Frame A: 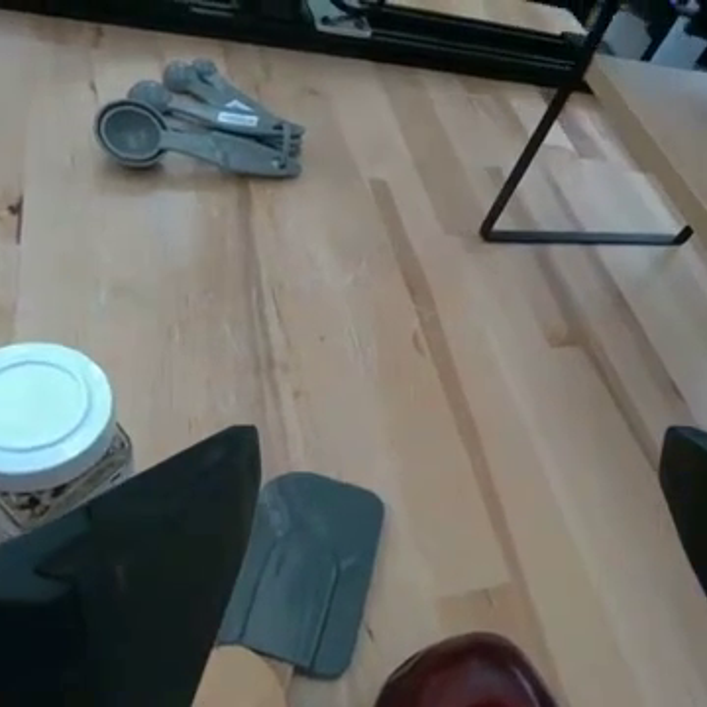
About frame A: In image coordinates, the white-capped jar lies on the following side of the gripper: left.
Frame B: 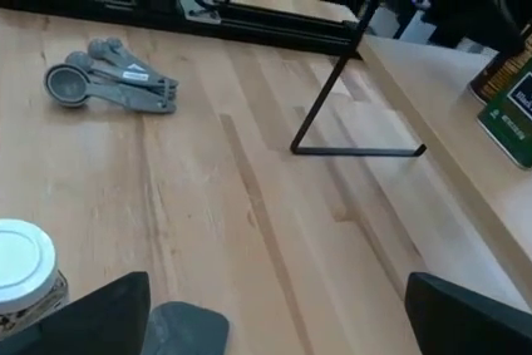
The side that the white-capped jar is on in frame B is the left.
